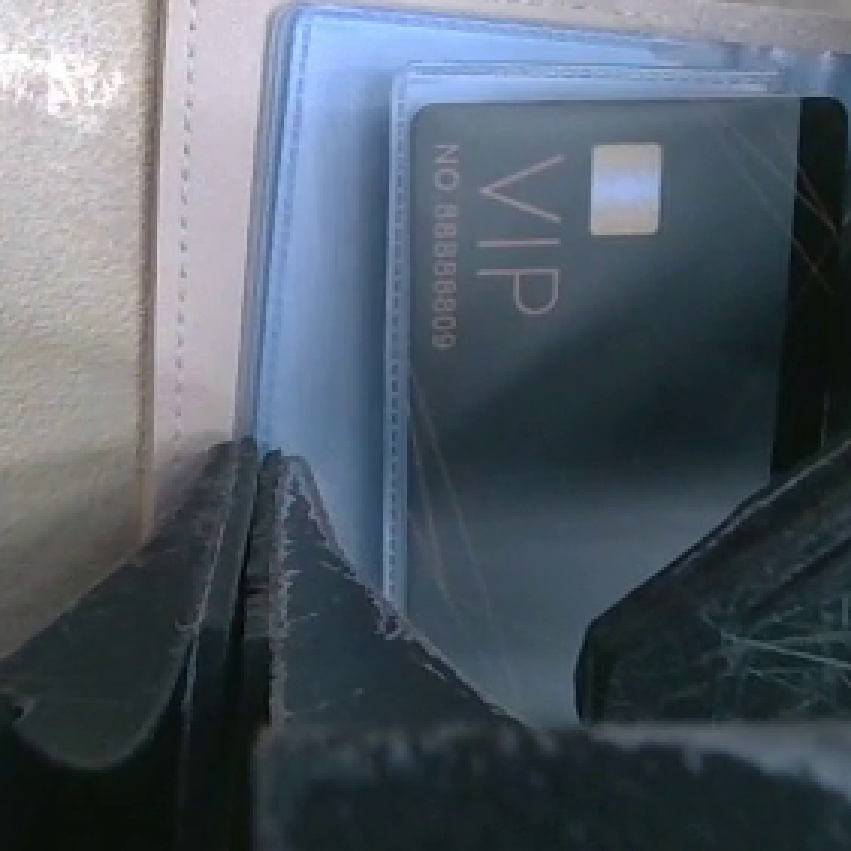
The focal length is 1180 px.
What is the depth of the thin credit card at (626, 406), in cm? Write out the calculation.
Physical size ≈ 5.1 cm
Edge pixels: (413, 405), (823, 408)
Size in the image = √((823 - 413)² + (408 - 405)²) = 410 px
Depth = focal length · physical size / size in the image = 1180 · 5.1 / 410 = 14.7 cm
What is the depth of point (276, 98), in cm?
14.8
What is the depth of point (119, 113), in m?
0.139
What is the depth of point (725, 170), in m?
0.139
